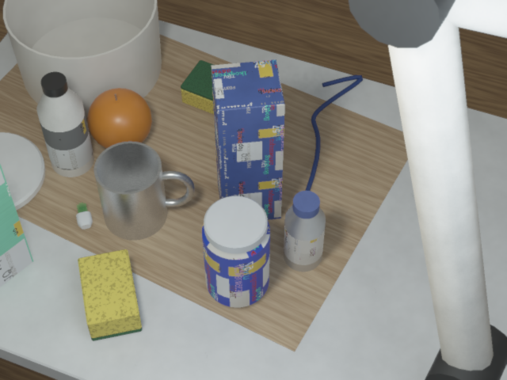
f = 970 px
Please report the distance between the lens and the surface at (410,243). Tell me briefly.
Estimated at 1.179 m.
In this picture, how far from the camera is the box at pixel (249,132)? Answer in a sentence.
The depth is 1.061 m.
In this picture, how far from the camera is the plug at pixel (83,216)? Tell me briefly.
1.188 m, roughly.
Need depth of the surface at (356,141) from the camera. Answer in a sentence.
It's 1.275 m away.
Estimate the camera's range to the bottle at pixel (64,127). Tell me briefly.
About 1.164 m from the camera.
